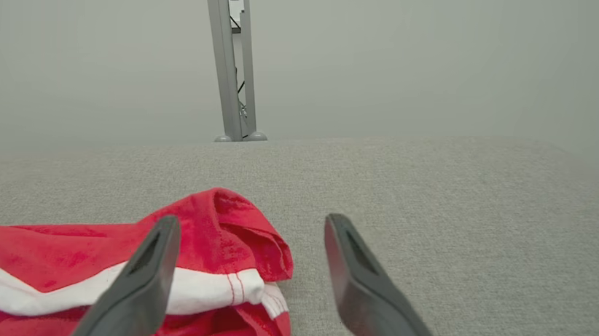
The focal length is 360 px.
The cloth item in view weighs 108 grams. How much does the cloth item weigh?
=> The cloth item weighs 108 grams.
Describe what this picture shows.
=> A robot gripper's two dark fingers reach toward a piece of red fabric with a white stripe on a grey surface, with a metal post standing behind it against a pale wall.
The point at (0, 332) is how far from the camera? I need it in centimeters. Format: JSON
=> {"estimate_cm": 15.2}
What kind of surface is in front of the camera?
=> It is a grey, speckled surface that looks like fabric or carpet.
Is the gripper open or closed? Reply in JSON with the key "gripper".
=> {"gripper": "open"}
